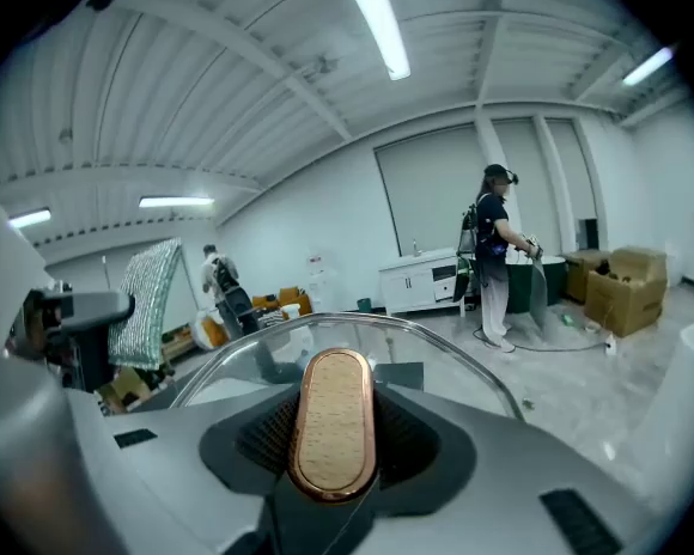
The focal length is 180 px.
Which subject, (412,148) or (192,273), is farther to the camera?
(192,273)

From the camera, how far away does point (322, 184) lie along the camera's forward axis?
9.387ft

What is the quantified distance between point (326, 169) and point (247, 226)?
82.83 inches

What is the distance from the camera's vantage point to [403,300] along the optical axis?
7.279ft

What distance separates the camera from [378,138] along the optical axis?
2.426m

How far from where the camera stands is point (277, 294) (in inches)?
141.35

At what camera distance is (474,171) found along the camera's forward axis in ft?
6.842

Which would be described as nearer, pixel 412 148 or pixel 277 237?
pixel 412 148

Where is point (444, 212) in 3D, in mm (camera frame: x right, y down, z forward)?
(1370, -938, 2346)

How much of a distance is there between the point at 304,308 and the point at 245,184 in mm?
2467

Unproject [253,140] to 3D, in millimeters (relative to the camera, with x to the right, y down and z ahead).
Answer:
(-1237, -1886, 1994)

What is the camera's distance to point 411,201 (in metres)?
2.486

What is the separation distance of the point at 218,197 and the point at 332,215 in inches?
97.57

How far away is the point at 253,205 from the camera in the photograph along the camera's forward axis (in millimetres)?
3444

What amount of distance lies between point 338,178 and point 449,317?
2.605m

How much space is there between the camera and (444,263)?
196.5 cm
